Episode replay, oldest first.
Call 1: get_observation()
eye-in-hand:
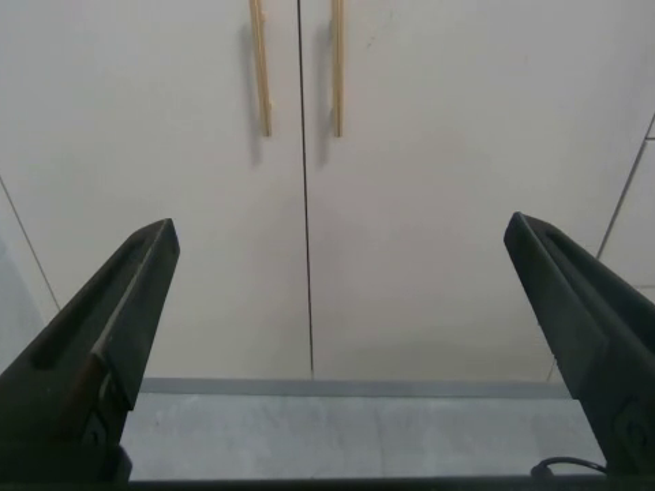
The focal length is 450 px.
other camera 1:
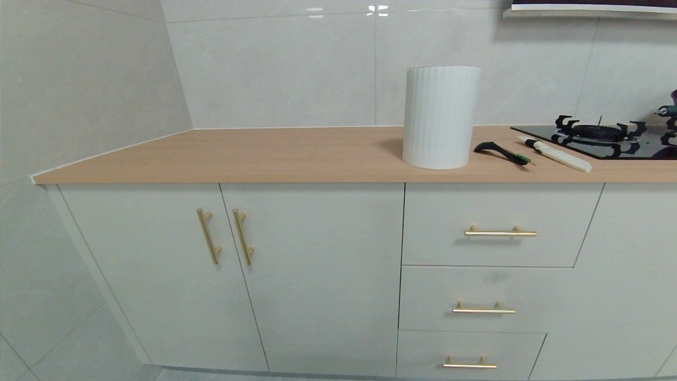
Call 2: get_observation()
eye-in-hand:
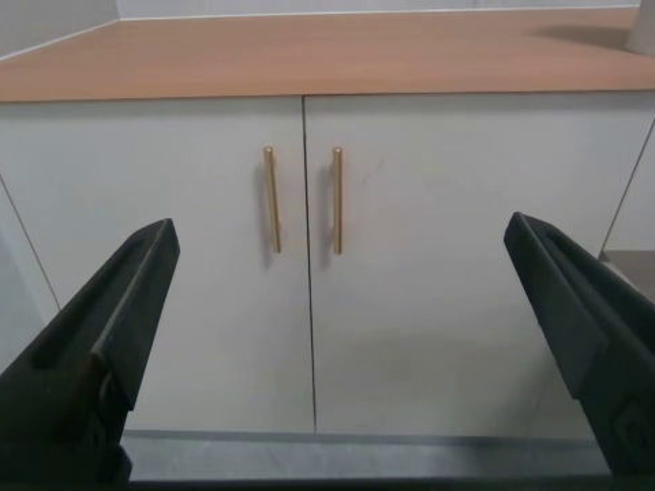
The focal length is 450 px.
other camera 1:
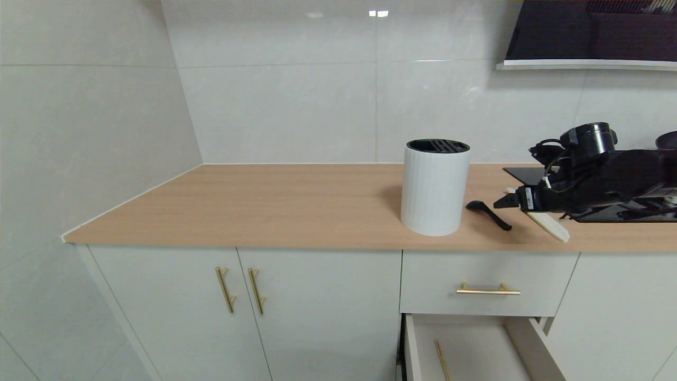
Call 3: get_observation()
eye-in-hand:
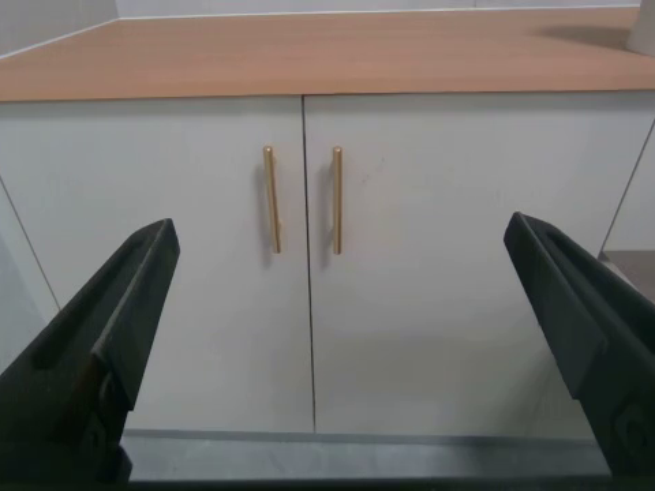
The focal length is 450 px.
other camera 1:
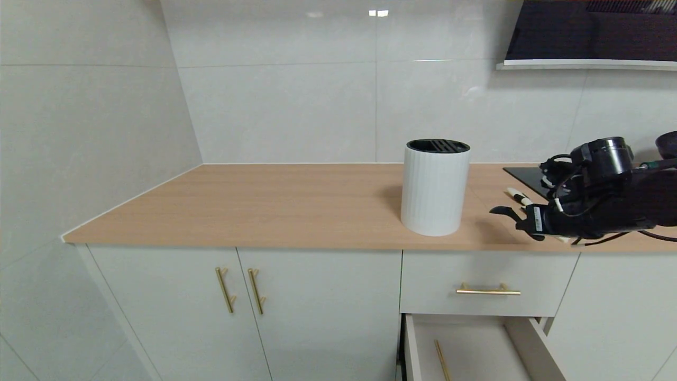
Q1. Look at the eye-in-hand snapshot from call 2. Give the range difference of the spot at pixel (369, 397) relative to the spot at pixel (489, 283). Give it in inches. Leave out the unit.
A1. 6.1

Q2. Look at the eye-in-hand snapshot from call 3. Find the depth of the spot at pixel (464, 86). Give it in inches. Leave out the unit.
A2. 19.1

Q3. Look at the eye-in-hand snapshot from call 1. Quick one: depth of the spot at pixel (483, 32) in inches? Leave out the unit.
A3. 18.4

